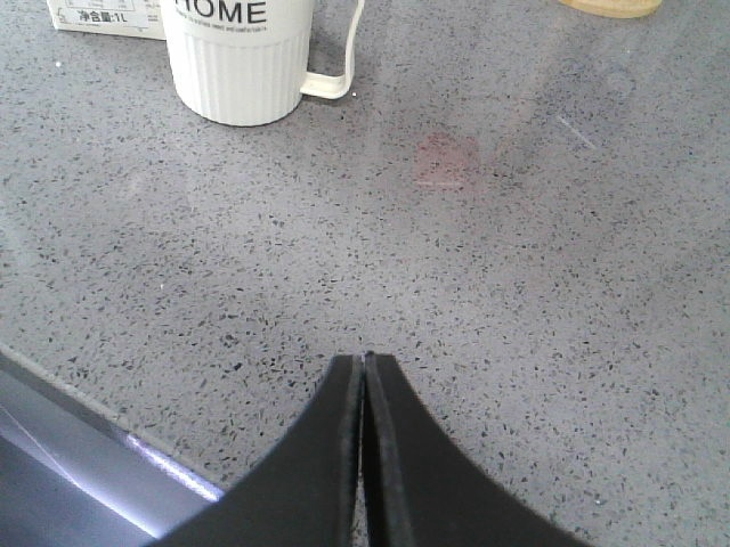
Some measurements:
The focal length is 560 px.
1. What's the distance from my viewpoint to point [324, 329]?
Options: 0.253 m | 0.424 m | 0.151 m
0.253 m
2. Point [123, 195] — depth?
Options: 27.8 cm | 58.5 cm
27.8 cm
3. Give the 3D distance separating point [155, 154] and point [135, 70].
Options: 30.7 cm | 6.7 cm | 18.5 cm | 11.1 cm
6.7 cm
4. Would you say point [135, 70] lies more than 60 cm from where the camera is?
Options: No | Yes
No
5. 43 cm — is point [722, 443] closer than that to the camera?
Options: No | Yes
Yes
